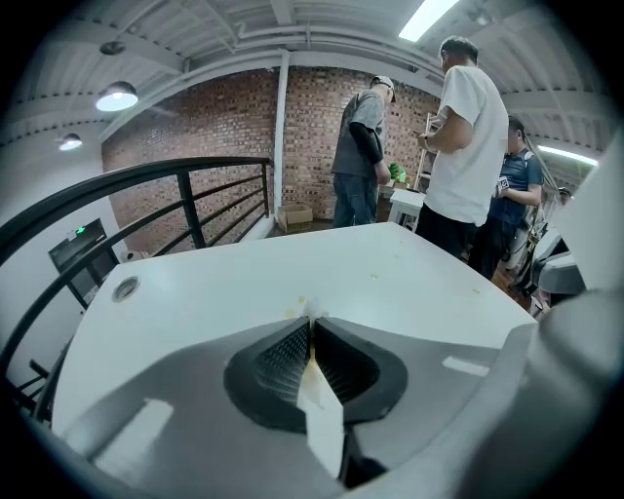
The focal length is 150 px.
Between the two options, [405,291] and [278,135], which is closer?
[405,291]

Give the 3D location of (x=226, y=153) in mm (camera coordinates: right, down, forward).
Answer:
(-1301, -1448, 1846)

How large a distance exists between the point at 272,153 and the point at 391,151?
1744 millimetres

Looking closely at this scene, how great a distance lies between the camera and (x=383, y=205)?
6.821ft

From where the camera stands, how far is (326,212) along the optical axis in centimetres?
234.3

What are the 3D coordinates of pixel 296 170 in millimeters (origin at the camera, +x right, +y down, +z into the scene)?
(-218, -1144, 2008)

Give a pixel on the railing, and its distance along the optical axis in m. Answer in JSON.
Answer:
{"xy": [229, 162], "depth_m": 0.988}

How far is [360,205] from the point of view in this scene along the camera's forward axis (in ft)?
3.29

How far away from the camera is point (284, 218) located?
1.94 m

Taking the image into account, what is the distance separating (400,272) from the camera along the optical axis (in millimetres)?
251

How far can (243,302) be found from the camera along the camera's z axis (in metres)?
0.18

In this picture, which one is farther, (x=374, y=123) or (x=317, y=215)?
(x=317, y=215)

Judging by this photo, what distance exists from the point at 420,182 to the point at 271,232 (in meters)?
2.51

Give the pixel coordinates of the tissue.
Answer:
[313, 310]

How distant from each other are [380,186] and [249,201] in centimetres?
197.0

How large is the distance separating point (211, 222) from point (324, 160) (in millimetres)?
2292

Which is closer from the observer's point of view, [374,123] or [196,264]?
[196,264]

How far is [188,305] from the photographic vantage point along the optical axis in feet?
0.53

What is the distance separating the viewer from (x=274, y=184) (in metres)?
2.02
